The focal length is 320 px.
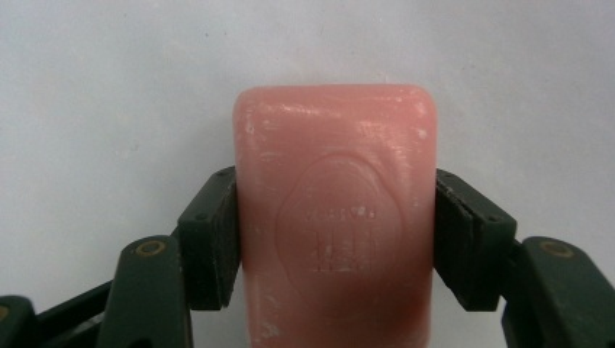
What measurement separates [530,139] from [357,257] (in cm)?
7.2

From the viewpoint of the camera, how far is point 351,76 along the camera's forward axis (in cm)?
10.0

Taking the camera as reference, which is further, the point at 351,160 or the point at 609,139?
the point at 609,139

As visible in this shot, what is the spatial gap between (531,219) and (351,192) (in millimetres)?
73

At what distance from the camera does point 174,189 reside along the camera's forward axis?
0.10m

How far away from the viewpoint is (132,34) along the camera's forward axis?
99mm

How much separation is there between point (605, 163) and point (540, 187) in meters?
0.02

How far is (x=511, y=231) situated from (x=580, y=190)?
0.06m

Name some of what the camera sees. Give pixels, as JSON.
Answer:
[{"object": "pink soap bar", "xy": [334, 218]}]

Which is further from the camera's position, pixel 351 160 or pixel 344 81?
pixel 344 81

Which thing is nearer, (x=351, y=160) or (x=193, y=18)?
(x=351, y=160)

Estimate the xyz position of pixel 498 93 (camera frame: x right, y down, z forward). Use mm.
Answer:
(61, -25, 100)

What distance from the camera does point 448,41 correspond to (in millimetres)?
98

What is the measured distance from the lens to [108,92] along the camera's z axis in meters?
0.10

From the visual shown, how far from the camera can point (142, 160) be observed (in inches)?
4.10

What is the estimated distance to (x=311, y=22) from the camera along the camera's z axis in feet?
0.32

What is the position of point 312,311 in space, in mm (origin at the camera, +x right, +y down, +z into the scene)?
(1, 34, 78)

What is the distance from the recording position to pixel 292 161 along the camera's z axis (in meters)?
0.07
